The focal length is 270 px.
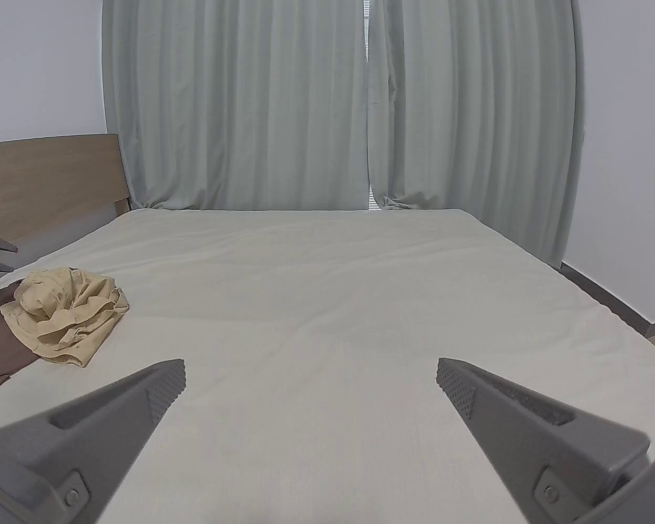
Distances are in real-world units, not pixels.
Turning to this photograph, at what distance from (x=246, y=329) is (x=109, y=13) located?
188.5 cm

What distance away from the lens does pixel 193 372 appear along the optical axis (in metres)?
0.436

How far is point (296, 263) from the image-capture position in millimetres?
831

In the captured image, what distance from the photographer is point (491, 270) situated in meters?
0.788

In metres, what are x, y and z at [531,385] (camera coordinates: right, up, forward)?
(0.345, -0.218, 0.388)

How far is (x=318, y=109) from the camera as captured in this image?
4.014ft

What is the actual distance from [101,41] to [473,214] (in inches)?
95.73

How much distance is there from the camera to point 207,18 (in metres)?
0.964

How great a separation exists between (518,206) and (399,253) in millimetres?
1031

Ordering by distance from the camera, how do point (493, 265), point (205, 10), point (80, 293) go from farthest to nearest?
1. point (205, 10)
2. point (493, 265)
3. point (80, 293)

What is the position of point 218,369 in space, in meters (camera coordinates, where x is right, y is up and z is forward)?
(-0.188, -0.193, 0.447)

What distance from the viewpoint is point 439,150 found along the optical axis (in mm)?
1296

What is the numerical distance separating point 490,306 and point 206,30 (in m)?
1.657

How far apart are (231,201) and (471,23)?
1622 mm

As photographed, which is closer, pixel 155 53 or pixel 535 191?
pixel 155 53

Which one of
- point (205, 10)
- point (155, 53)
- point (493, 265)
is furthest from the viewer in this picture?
point (155, 53)

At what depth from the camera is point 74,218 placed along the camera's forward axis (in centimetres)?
98.6

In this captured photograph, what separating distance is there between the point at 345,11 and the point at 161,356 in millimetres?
1561

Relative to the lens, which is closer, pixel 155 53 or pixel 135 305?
pixel 135 305

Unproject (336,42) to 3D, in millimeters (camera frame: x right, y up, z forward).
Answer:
(60, 1065, 1079)

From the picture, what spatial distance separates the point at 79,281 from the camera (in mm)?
512

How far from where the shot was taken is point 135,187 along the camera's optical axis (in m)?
1.358
